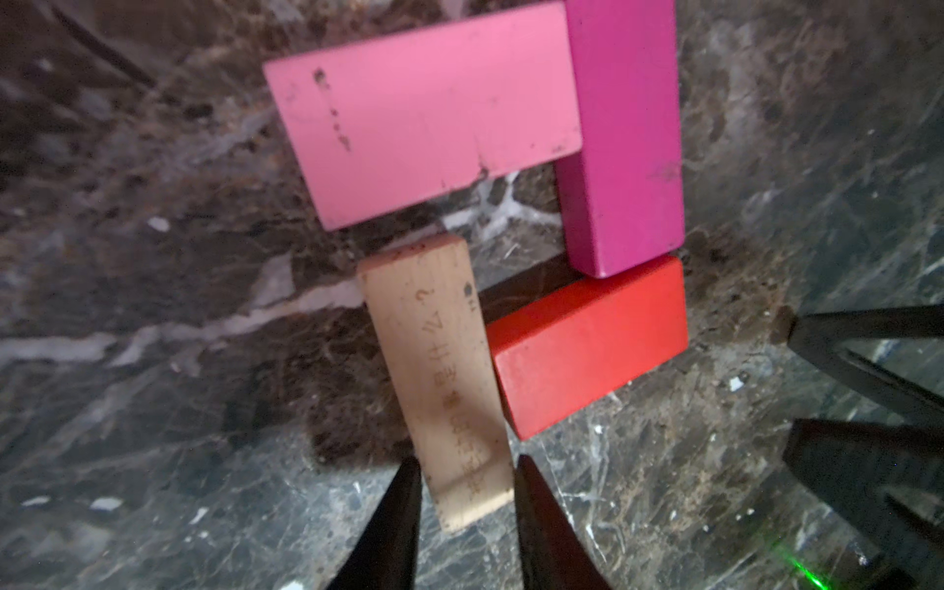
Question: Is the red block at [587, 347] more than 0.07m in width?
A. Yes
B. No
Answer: B.

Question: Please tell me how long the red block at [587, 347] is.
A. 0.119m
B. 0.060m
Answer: B.

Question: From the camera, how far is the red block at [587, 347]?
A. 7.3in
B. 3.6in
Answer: B.

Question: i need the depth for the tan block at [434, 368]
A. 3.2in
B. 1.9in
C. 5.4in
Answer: A.

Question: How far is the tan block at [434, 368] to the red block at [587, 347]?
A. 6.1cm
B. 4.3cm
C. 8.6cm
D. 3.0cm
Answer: B.

